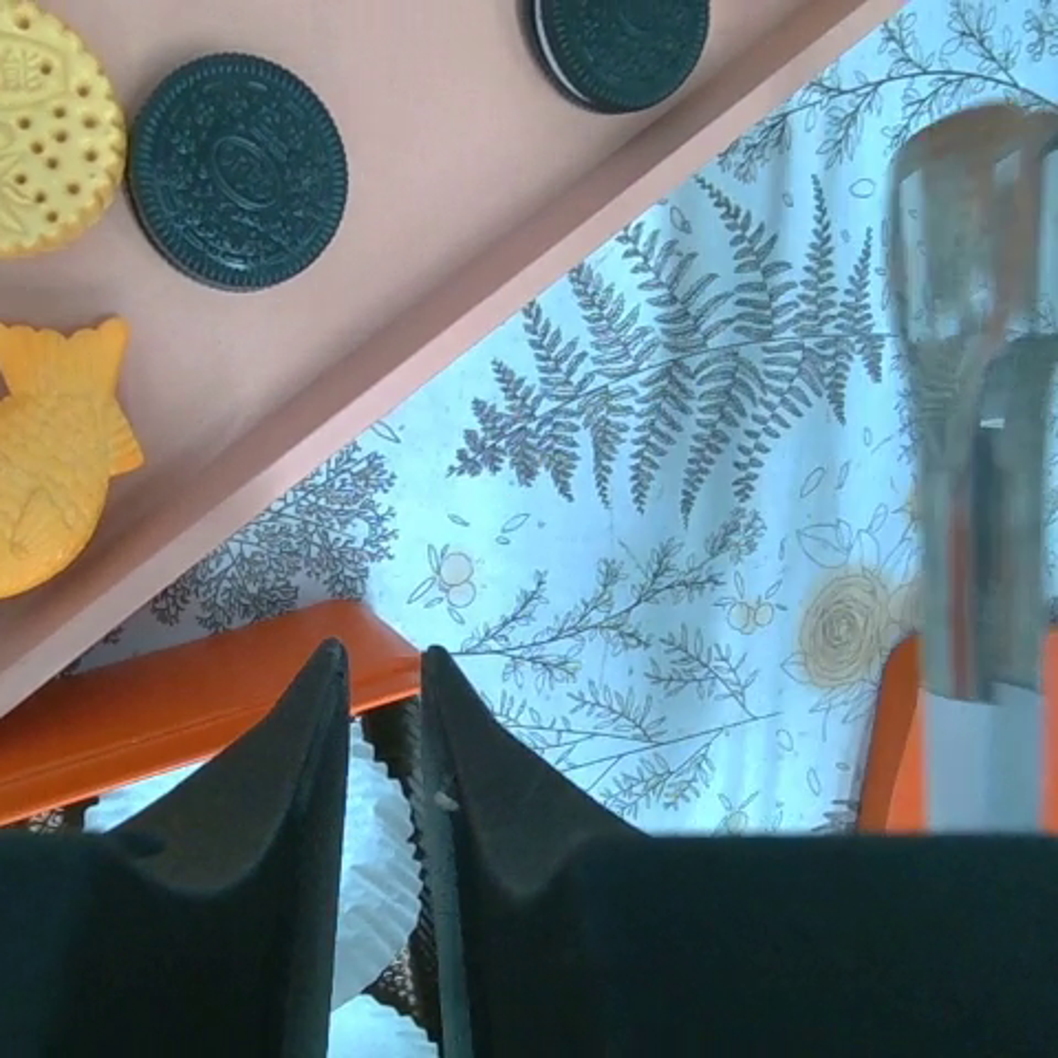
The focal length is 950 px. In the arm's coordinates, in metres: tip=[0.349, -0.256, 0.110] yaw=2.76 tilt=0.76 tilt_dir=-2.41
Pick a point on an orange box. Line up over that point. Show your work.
Orange box: at (14, 739)
Going straight down, the gripper lands at: (239, 535)
Offset right in the image ~ -0.057 m
Offset up in the image ~ -0.035 m
Image right, in the arm's axes = (cos(yaw), sin(yaw)) = (cos(2.76), sin(2.76)) = (-0.928, 0.372)
Image up, in the arm's axes = (-sin(yaw), cos(yaw)) = (-0.372, -0.928)
Move = offset right * image right + offset up * image up = -0.057 * (-0.928, 0.372) + (-0.035) * (-0.372, -0.928) = (0.066, 0.011) m
Target = tip + move = (0.349, -0.256) + (0.066, 0.011) = (0.415, -0.245) m
Distance to move = sqrt(0.066**2 + 0.011**2) = 0.067 m
Lined up already (within 0.02 m)? 0.067 >= 0.02, so no
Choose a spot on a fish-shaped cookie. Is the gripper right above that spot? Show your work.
Fish-shaped cookie: at (25, 463)
Going straight down, the gripper lands at: (239, 535)
Offset right in the image ~ -0.050 m
Offset up in the image ~ 0.025 m
Image right, in the arm's axes = (cos(yaw), sin(yaw)) = (cos(2.76), sin(2.76)) = (-0.928, 0.372)
Image up, in the arm's axes = (-sin(yaw), cos(yaw)) = (-0.372, -0.928)
Move = offset right * image right + offset up * image up = -0.050 * (-0.928, 0.372) + 0.025 * (-0.372, -0.928) = (0.037, -0.042) m
Target = tip + move = (0.349, -0.256) + (0.037, -0.042) = (0.386, -0.298) m
Distance to move = sqrt(0.037**2 + (-0.042)**2) = 0.056 m
Lined up (within 0.02 m)? 0.056 >= 0.02, so no
